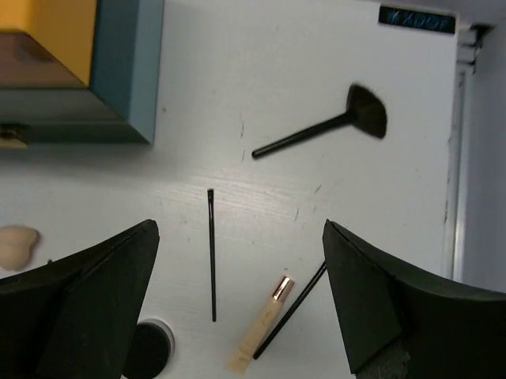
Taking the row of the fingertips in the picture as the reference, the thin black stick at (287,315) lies below it.
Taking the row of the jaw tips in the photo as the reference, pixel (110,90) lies above it.
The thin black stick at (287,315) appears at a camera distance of 0.37 metres.
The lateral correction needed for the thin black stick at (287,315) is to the right.
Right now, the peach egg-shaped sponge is 0.36 metres from the gripper tips.
